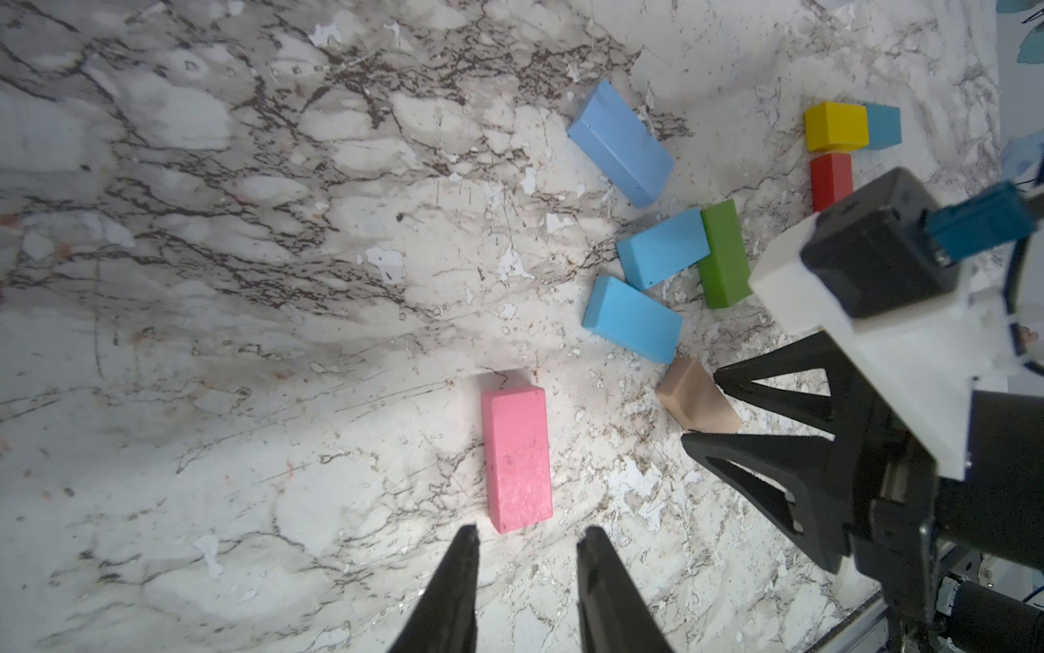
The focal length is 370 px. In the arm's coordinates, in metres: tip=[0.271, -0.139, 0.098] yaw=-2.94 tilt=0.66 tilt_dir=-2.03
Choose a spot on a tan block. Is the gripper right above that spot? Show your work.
Tan block: at (691, 396)
Where the gripper would land: (447, 453)
Gap right in the picture ≈ 0.144 m
Gap up in the picture ≈ 0.020 m
Picture right, in the arm's axes = (cos(yaw), sin(yaw)) = (cos(-2.94), sin(-2.94)) = (-0.980, -0.200)
Picture up, in the arm's axes = (-sin(yaw), cos(yaw)) = (0.200, -0.980)
Move = gap right · picture right + gap up · picture up = 0.144 · (-0.980, -0.200) + 0.020 · (0.200, -0.980) = (-0.137, -0.048) m
New position = tip + move = (0.271, -0.139) + (-0.137, -0.048) = (0.134, -0.187) m
Length of the move = √((-0.137)² + (-0.048)²) = 0.145 m
Lined up (within 0.02 m)? 0.145 ≥ 0.02, so no
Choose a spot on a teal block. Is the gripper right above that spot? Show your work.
Teal block: at (881, 125)
Where the gripper would land: (447, 453)
Gap right in the picture ≈ 0.366 m
Gap up in the picture ≈ 0.225 m
Picture right, in the arm's axes = (cos(yaw), sin(yaw)) = (cos(-2.94), sin(-2.94)) = (-0.980, -0.200)
Picture up, in the arm's axes = (-sin(yaw), cos(yaw)) = (0.200, -0.980)
Move = gap right · picture right + gap up · picture up = 0.366 · (-0.980, -0.200) + 0.225 · (0.200, -0.980) = (-0.314, -0.294) m
New position = tip + move = (0.271, -0.139) + (-0.314, -0.294) = (-0.043, -0.433) m
Length of the move = √((-0.314)² + (-0.294)²) = 0.430 m
Lined up (within 0.02 m)? 0.430 ≥ 0.02, so no
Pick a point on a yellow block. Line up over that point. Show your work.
Yellow block: at (837, 125)
Where the gripper would land: (447, 453)
Gap right in the picture ≈ 0.296 m
Gap up in the picture ≈ 0.208 m
Picture right, in the arm's axes = (cos(yaw), sin(yaw)) = (cos(-2.94), sin(-2.94)) = (-0.980, -0.200)
Picture up, in the arm's axes = (-sin(yaw), cos(yaw)) = (0.200, -0.980)
Move = gap right · picture right + gap up · picture up = 0.296 · (-0.980, -0.200) + 0.208 · (0.200, -0.980) = (-0.248, -0.263) m
New position = tip + move = (0.271, -0.139) + (-0.248, -0.263) = (0.023, -0.402) m
Length of the move = √((-0.248)² + (-0.263)²) = 0.361 m
Already lined up (within 0.02 m)? 0.361 ≥ 0.02, so no
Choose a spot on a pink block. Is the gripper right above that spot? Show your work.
Pink block: at (517, 459)
Where the gripper would land: (447, 453)
Gap right in the picture ≈ 0.030 m
Gap up in the picture ≈ -0.002 m
Picture right, in the arm's axes = (cos(yaw), sin(yaw)) = (cos(-2.94), sin(-2.94)) = (-0.980, -0.200)
Picture up, in the arm's axes = (-sin(yaw), cos(yaw)) = (0.200, -0.980)
Move = gap right · picture right + gap up · picture up = 0.030 · (-0.980, -0.200) + (-0.002) · (0.200, -0.980) = (-0.030, -0.004) m
New position = tip + move = (0.271, -0.139) + (-0.030, -0.004) = (0.241, -0.143) m
Length of the move = √((-0.030)² + (-0.004)²) = 0.030 m
Lined up (within 0.02 m)? 0.030 ≥ 0.02, so no
